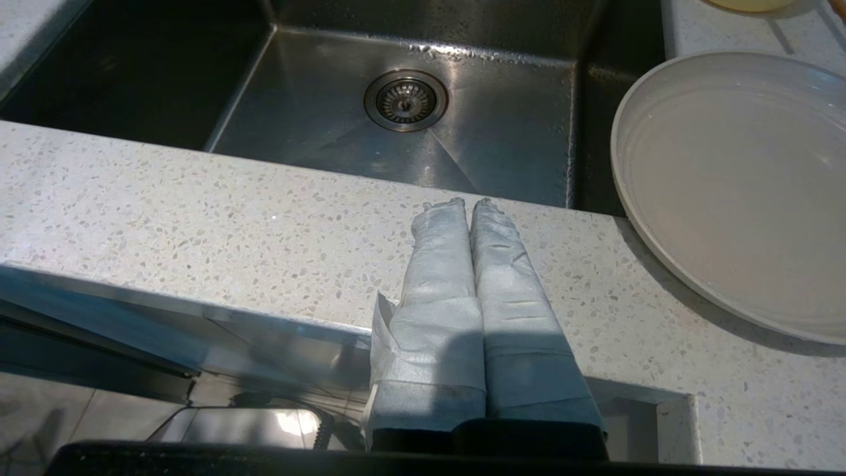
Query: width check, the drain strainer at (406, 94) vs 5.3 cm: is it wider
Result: yes
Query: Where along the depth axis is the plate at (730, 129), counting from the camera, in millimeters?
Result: 267 mm
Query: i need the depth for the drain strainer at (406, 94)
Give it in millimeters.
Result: 586 mm
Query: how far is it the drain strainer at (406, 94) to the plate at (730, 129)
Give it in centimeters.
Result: 41 cm
